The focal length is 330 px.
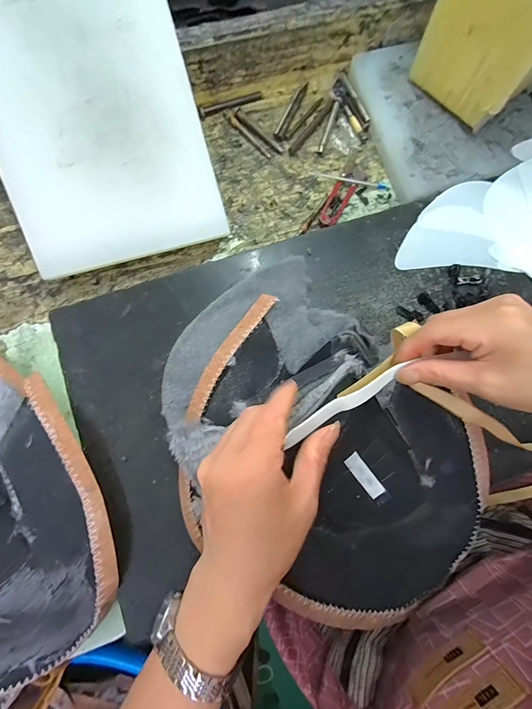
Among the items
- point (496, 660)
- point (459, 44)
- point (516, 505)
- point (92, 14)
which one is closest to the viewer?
point (496, 660)

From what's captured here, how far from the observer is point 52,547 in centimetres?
26.7

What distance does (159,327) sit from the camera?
12.78 inches

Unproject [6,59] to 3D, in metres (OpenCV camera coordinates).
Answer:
(-0.232, -0.264, 0.292)

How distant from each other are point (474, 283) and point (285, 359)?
0.22 m

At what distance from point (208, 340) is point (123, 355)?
0.08 meters

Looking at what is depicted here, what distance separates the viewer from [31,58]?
11.68 inches

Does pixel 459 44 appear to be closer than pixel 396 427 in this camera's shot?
No

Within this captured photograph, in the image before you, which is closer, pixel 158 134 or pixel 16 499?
pixel 16 499

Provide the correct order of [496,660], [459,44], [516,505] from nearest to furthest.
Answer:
1. [496,660]
2. [459,44]
3. [516,505]

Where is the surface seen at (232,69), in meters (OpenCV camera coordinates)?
(-0.039, -0.333, 0.381)

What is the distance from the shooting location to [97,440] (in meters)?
0.30

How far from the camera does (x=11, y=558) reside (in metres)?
0.26

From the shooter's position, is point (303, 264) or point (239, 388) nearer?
point (239, 388)

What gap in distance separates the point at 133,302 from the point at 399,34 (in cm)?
45.5

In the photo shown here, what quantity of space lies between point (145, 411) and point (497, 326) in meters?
0.28

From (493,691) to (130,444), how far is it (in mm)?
297

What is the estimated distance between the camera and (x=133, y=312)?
0.33m

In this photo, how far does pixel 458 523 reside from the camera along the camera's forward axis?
28.0 cm

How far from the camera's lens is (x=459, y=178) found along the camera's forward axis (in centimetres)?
37.9

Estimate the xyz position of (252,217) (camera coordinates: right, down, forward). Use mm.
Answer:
(-16, -162, 386)

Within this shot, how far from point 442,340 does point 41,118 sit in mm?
399

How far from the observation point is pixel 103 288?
0.36 metres
